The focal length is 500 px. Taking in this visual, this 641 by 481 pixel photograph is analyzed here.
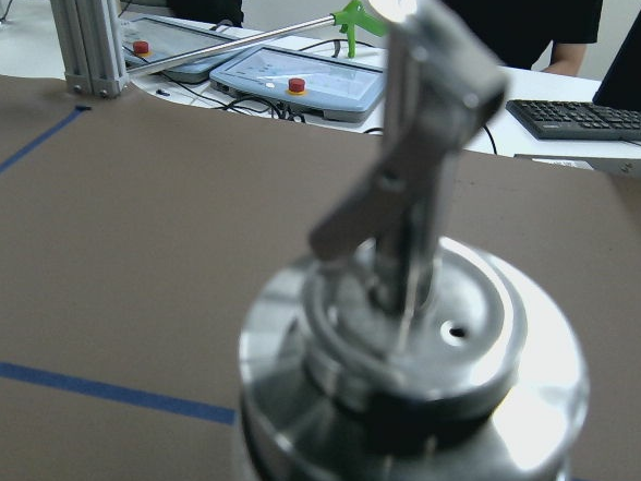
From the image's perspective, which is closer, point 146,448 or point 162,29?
point 146,448

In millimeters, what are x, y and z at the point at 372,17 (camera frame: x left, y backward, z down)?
(-113, -1104, -485)

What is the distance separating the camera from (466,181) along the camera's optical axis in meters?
0.538

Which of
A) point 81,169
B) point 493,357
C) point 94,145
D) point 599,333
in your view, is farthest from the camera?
point 94,145

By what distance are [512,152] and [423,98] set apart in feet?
2.527

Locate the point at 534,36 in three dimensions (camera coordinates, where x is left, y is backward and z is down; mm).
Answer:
(-585, -1369, -557)

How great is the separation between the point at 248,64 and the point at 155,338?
2.439 feet

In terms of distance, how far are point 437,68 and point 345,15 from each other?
1.026 meters

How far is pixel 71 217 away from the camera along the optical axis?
0.431 meters

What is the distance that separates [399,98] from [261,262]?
0.282 m

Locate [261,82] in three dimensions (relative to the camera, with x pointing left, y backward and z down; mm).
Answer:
(105, -895, -279)

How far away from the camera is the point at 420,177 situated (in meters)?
0.147

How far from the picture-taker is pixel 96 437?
0.278 m

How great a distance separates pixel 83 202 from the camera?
0.449 metres

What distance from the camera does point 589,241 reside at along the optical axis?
46.8 cm

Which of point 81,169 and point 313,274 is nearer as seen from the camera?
point 313,274

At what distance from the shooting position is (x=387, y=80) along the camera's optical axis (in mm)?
138

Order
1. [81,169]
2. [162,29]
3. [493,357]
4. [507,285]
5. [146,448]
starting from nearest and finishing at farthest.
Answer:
[493,357] < [507,285] < [146,448] < [81,169] < [162,29]

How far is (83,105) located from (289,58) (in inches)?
20.27

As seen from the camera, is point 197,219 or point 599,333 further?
point 197,219

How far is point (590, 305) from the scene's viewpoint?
1.301ft

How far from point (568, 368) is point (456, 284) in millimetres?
53

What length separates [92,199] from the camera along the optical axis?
1.493ft
